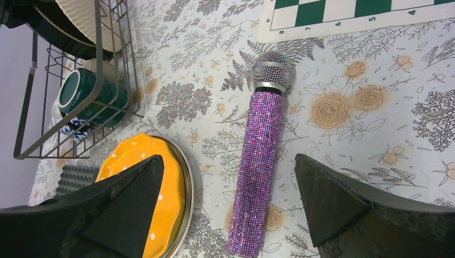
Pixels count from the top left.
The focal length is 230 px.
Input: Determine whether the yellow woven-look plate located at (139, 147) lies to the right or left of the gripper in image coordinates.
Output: left
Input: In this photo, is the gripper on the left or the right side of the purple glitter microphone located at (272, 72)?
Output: left
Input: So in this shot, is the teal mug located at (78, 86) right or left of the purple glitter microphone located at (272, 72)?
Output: left
